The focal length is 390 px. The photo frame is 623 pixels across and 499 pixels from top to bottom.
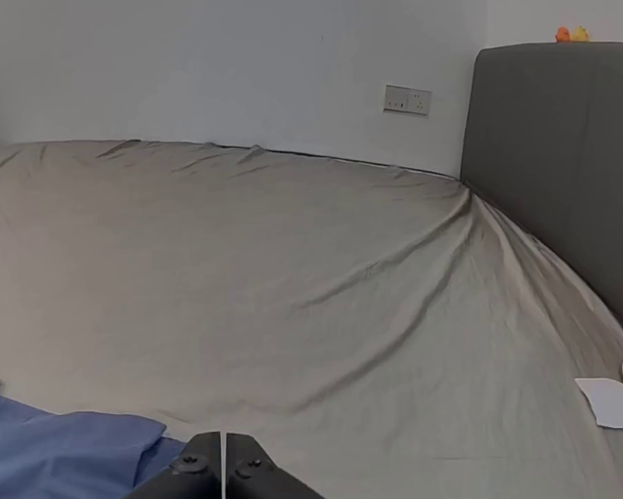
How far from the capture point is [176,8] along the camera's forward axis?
1240 millimetres

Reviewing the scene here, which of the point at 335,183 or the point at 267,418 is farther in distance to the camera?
the point at 335,183

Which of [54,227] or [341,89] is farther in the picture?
[341,89]

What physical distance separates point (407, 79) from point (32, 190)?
131.2 centimetres

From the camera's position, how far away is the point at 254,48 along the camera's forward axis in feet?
4.340

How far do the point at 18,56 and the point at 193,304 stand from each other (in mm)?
1619

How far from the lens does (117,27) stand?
1.250m

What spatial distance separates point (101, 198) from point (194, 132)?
0.698m

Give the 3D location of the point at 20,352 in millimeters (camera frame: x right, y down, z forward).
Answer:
(-332, 119, 354)

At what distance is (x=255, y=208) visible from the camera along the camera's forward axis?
86.3 cm

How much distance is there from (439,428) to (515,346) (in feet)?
0.708

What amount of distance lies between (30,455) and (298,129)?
4.544 feet

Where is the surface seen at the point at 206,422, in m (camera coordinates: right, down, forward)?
(-0.092, 0.160, 0.329)

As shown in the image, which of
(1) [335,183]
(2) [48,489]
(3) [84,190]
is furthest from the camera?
(1) [335,183]

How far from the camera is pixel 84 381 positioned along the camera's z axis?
0.343m

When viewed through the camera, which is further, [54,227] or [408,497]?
[54,227]

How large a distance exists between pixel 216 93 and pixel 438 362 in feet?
4.211

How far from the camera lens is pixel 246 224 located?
771 mm

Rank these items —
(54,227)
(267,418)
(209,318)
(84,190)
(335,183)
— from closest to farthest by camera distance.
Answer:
1. (267,418)
2. (209,318)
3. (54,227)
4. (84,190)
5. (335,183)

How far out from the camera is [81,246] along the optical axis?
608mm

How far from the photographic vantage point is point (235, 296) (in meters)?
0.532

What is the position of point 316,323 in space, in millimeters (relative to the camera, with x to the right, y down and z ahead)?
(8, 94, 499)

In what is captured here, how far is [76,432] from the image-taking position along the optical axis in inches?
10.52
